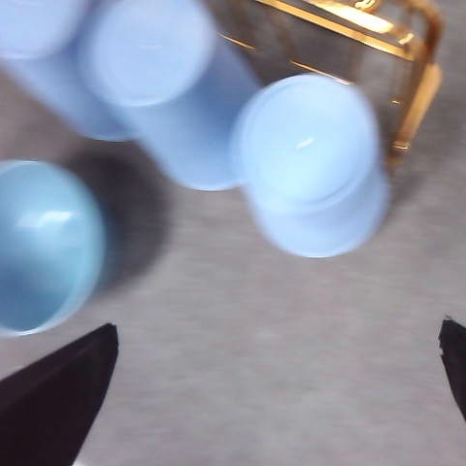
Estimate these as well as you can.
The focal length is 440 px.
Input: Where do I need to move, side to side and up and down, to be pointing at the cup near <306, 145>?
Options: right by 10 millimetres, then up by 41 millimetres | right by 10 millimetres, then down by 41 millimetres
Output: right by 10 millimetres, then up by 41 millimetres
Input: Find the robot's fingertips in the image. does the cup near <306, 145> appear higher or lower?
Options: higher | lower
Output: higher
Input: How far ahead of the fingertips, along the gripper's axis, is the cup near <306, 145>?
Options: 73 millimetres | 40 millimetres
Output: 73 millimetres
